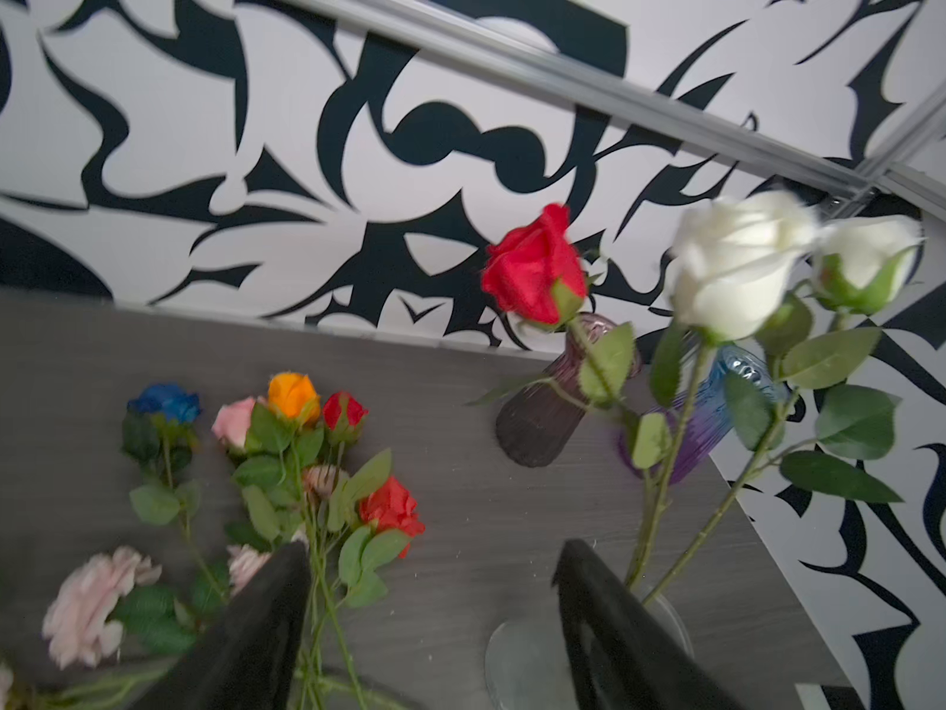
Prompt: Suppose the picture were reflected as in a mirror. Where would the gripper sit relative to the red bloom at 534,257, right or left?
Response: right

Prompt: Which of the red bloom at 534,257 or the white rose at 739,247 would come nearer the other if slid rightward in the camera's view?
Response: the red bloom

Prompt: Starting at the camera, which would the arm touch after the longer straight move, the frilly pink bloom at 84,637 or the red bloom at 534,257?
Response: the frilly pink bloom

Prompt: Suppose a leash fixed at the camera lets a toy go as far as the frilly pink bloom at 84,637 at most. Could the toy get to the white rose at 739,247?
Response: yes

Prompt: Which way would you flick the frilly pink bloom at 84,637, right or left from the camera's view, to shrink its gap to the white rose at 739,247?
Response: right

